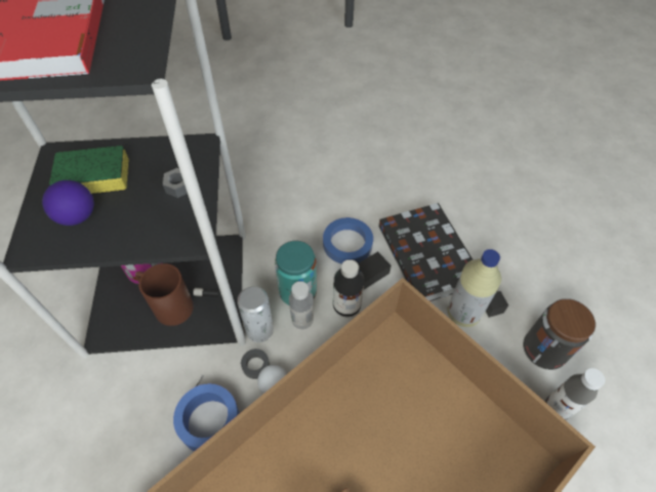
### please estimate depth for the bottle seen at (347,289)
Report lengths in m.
0.938 metres

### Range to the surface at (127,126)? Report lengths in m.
1.331 metres

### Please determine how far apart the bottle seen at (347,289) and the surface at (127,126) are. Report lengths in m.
0.789 metres

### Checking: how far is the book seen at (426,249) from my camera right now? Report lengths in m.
1.084 metres

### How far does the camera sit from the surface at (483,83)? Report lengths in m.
1.442 metres

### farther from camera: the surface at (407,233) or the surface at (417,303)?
the surface at (407,233)

